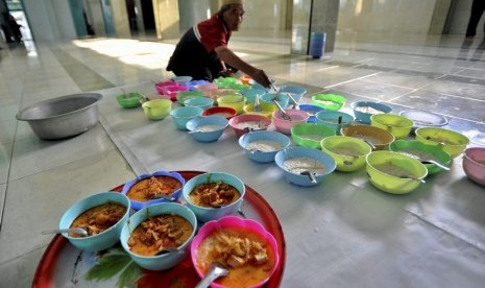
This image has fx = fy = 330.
Range to the green plastic bowl near (422,153)?
=> about 93.2 cm
Tell me the distance between the camera and the spoon in bowl near (67,231).
=> about 63.9 cm
Distance from the blue plastic bowl near (164,257) to the green plastic bowl near (422,153)?
=> about 75.7 cm
camera to the metal basin near (62,116) distance pls
=> about 110.8 cm
